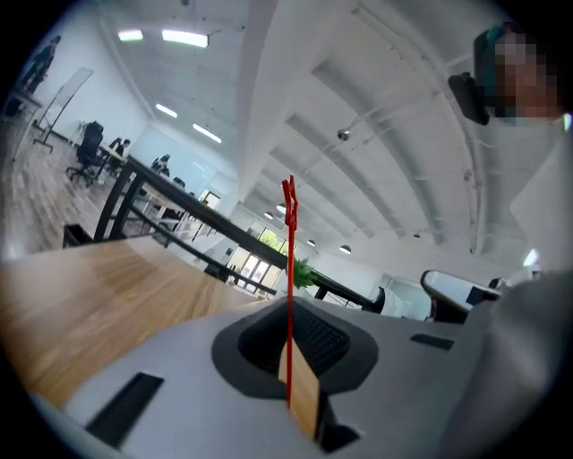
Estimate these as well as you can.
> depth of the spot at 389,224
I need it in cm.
396.8
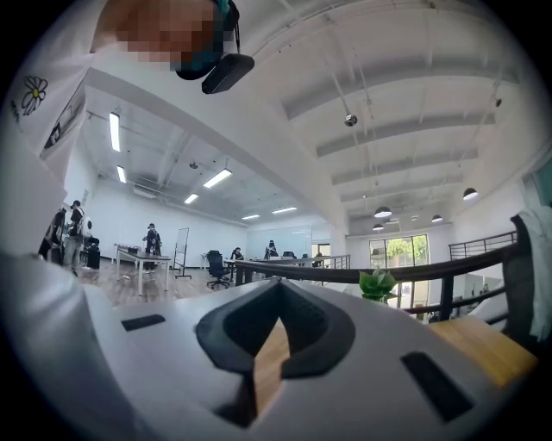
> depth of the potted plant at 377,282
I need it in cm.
34.2
